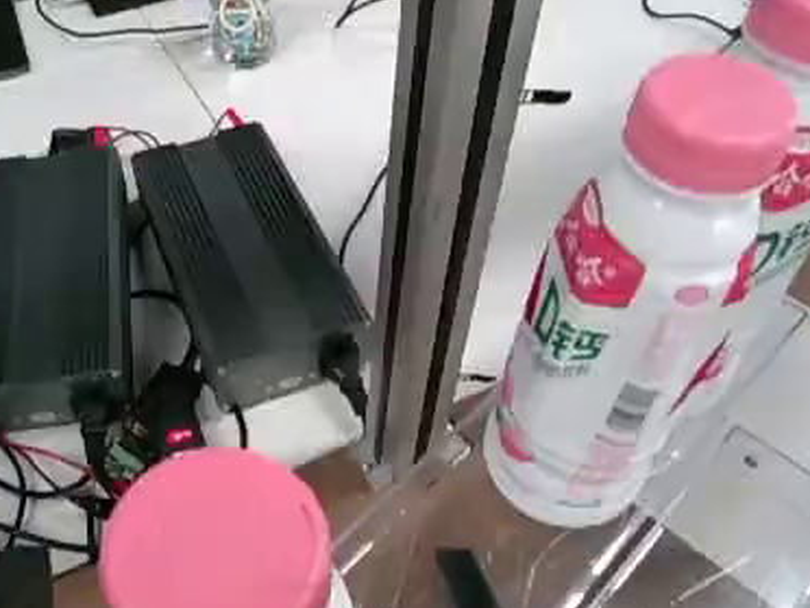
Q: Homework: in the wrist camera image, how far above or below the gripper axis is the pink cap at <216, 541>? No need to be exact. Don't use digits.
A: Twelve millimetres up
